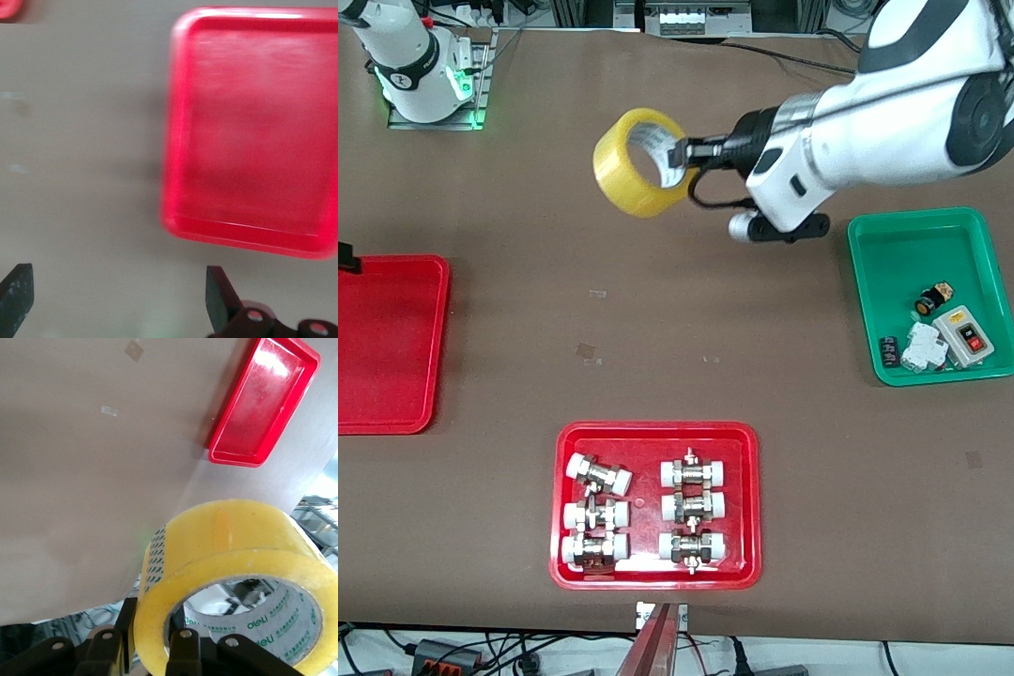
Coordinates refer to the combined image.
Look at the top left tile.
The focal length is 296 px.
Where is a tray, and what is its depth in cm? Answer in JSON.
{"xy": [265, 128], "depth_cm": 41.4}
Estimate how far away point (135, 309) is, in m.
0.591
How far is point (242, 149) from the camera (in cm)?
43.1
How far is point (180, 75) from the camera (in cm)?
39.0
